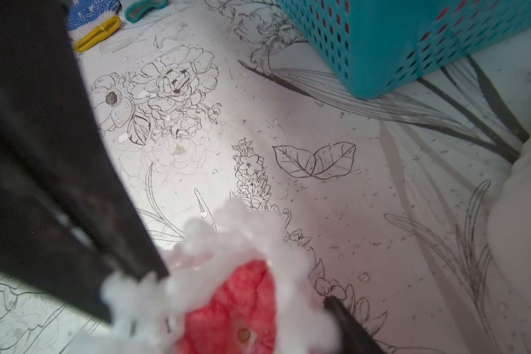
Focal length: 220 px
The end effector points straight at the teal basket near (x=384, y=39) after shifting 3.1 in right and 4.0 in up.
The forward distance from the fingertips along the gripper's axis to the teal basket is 3.5 in.
